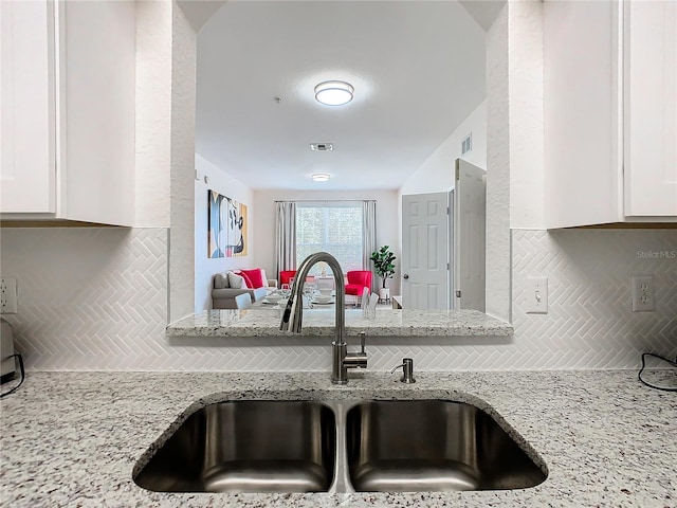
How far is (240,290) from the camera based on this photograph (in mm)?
5723

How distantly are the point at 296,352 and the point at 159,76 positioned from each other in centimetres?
97

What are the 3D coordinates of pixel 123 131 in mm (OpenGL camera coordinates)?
(-640, 363, -1132)

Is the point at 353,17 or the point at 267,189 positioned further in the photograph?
the point at 267,189

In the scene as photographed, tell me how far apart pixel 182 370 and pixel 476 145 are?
325 cm

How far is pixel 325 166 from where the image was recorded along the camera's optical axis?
6.15 meters

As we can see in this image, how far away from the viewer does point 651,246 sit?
3.92ft

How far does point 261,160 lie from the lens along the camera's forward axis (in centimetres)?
573

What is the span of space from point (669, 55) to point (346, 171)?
19.1 ft

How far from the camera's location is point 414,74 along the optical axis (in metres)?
2.91

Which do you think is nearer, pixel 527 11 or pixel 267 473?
pixel 267 473

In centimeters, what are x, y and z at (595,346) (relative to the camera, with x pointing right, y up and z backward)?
(80, -29, -119)

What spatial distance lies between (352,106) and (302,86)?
2.00 ft

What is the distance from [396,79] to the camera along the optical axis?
9.84 ft

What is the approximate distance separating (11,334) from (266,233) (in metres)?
7.64

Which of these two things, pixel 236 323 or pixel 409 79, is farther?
pixel 409 79

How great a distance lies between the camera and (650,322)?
1.19 m

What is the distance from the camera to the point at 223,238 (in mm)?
6438

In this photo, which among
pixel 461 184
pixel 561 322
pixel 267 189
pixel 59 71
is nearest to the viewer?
pixel 59 71

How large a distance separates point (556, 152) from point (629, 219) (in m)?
0.35

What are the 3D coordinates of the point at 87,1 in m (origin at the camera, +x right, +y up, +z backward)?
(-0.63, 0.63, -0.95)

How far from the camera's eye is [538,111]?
1.21 m

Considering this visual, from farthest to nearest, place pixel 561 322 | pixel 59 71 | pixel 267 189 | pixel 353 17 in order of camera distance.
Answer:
pixel 267 189 → pixel 353 17 → pixel 561 322 → pixel 59 71
